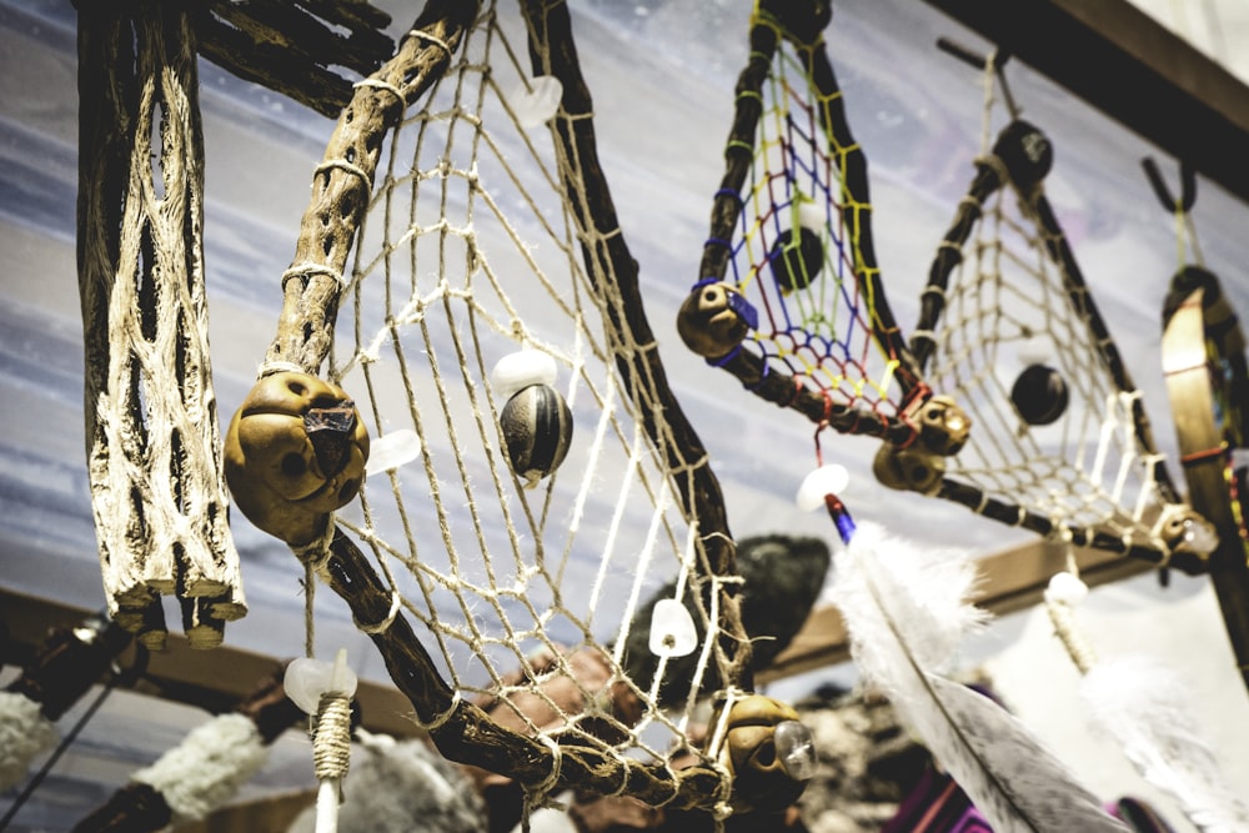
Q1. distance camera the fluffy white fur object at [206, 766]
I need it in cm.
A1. about 56.2 centimeters

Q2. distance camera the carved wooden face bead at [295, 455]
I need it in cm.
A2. about 37.4 centimeters

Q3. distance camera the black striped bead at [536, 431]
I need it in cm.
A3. about 43.2 centimeters

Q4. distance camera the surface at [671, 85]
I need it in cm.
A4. about 59.9 centimeters

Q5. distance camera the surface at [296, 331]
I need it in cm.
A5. about 39.3 centimeters

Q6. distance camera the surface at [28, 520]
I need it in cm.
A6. about 63.2 centimeters

